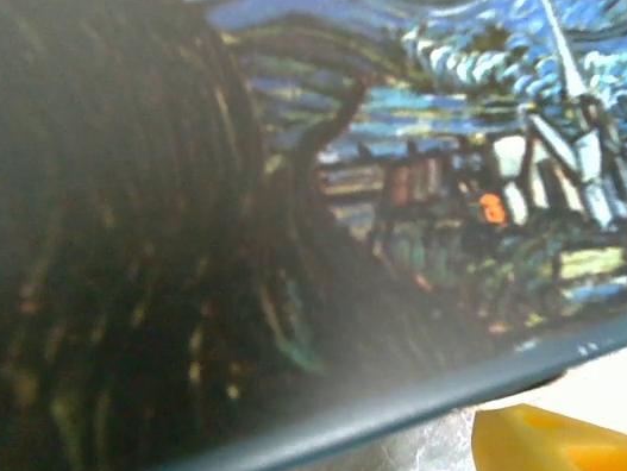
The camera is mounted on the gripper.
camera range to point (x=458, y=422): 11.5 cm
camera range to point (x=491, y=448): 8.2 cm
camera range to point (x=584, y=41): 5.0 cm
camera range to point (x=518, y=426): 7.5 cm
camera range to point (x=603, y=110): 4.9 cm
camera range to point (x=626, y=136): 4.8 cm
